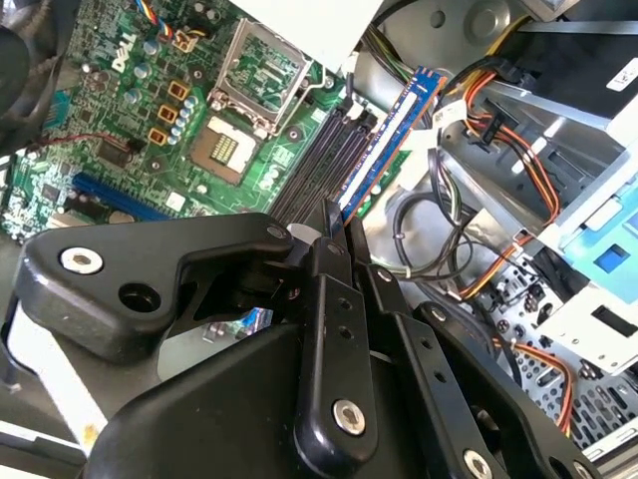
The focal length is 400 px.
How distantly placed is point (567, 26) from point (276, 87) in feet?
0.561

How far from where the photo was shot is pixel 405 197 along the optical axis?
321 millimetres

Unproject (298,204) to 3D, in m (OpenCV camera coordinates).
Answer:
(-0.015, -0.027, 0.307)

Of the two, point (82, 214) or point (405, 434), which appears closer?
point (405, 434)

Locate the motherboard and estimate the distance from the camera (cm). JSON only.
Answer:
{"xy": [121, 131], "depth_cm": 28.3}

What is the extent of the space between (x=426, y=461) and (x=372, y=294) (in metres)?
0.051

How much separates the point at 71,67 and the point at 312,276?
260 mm

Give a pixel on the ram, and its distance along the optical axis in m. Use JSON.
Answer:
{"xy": [394, 135], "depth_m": 0.146}

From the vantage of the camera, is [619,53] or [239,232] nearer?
[239,232]

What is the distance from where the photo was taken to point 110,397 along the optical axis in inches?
2.37

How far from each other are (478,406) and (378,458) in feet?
0.132

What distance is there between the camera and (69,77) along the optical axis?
0.866 feet

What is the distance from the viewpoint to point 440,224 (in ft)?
1.106

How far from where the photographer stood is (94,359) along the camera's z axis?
0.065m

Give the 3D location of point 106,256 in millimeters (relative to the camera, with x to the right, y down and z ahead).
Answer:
(-40, 3, 74)

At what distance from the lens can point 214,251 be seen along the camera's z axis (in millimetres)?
91

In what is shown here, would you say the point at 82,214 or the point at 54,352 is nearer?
the point at 54,352

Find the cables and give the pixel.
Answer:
(498, 111)

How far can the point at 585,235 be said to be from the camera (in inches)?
6.35

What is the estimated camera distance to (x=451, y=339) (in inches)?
4.15
